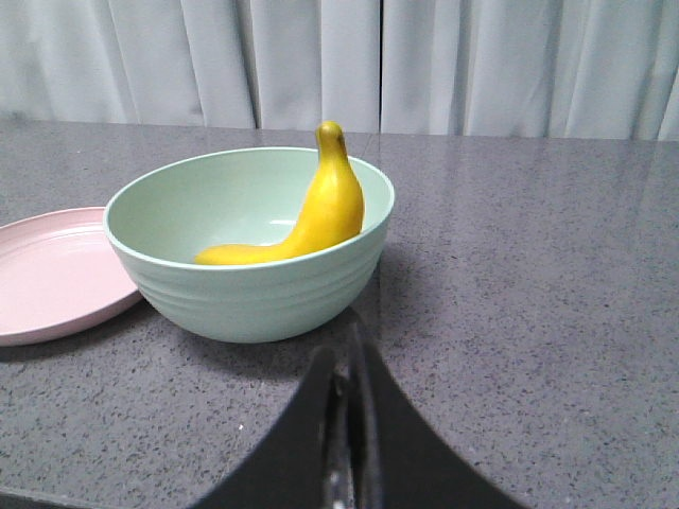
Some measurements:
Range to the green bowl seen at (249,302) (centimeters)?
around 29.7cm
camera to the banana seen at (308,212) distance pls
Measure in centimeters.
around 31.3cm
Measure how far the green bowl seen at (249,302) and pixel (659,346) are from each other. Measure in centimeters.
around 27.7cm
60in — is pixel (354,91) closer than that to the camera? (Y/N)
Y
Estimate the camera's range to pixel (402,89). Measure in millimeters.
around 755mm
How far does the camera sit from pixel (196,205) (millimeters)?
around 437mm
